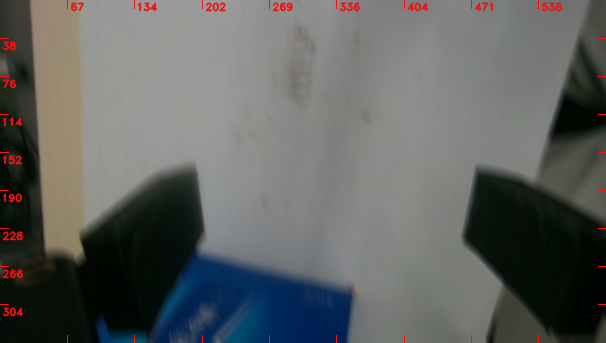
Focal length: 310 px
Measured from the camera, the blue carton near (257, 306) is 29.4 cm away.
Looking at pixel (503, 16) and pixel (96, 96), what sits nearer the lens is pixel (503, 16).
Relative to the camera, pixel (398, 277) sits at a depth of 32.7 cm.
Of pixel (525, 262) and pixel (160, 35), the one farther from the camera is pixel (160, 35).
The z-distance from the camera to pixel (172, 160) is 36.0 cm.
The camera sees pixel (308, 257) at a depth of 34.5 cm.
